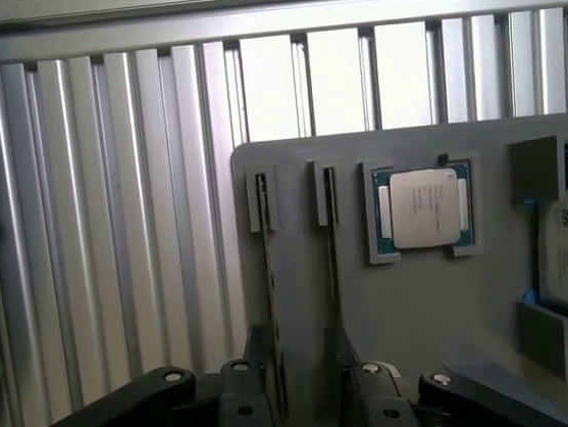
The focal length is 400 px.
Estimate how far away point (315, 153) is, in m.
0.234
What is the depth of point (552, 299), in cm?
22.1
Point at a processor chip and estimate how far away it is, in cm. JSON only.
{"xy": [424, 198], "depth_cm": 22.0}
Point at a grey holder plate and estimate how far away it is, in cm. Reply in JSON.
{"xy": [422, 309], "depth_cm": 23.8}
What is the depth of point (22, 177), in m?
0.248
